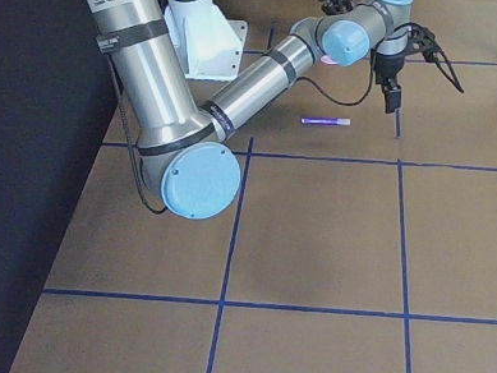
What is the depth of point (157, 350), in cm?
96.5
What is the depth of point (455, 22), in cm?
157.5
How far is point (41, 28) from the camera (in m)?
1.095
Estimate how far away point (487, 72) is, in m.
1.439
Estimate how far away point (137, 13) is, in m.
0.607
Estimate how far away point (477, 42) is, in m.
1.515
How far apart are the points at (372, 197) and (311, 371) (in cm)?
43.9
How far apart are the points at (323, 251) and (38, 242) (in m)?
0.723
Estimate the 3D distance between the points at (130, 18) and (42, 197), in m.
0.777
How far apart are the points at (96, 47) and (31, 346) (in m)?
0.690
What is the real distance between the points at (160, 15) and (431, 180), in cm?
80.4
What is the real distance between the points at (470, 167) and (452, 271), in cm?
30.3
